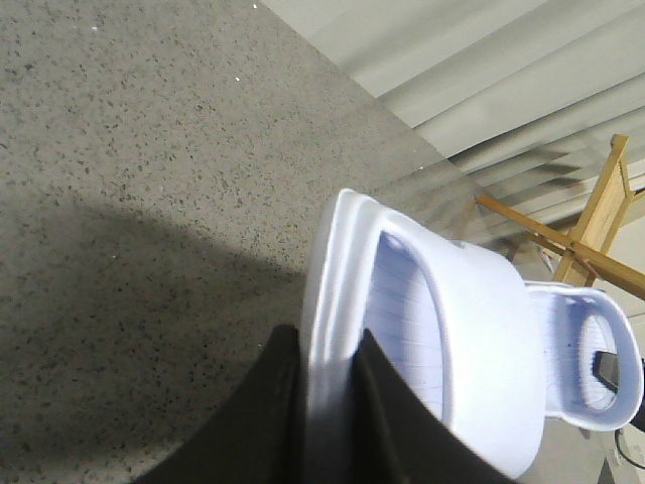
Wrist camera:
> Tell me the distance from the viewpoint to the spot at column 146, row 411. In cm, please. Roughly is fine. Return JSON.
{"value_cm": 22}
> How far into the scene is the spot at column 590, row 422, counting from the camera in cm? Roughly is fine. Return JSON.
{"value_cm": 38}
> What's the camera's distance to the spot at column 208, row 324 in cm? Roughly is fine. Return JSON.
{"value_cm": 27}
> Looking at this photo, what's the depth of the spot at column 527, row 435 in cm? Roughly is fine. Return JSON.
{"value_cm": 15}
> i need the depth for the spot at column 229, row 70
In cm, please. Roughly is fine. Return JSON.
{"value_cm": 38}
> Now find how far the spot at column 146, row 411 is from the spot at column 339, row 352. In cm, please. Roughly is fine. Return JSON.
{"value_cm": 15}
> How far does the spot at column 339, row 352 lie from the point of view of this shot in cm? Roughly is fine. Return JSON.
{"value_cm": 10}
> Kindly provide the distance between the spot at column 590, row 422 and the spot at column 235, row 195. In cm, please. Roughly is fine. Return JSON.
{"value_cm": 31}
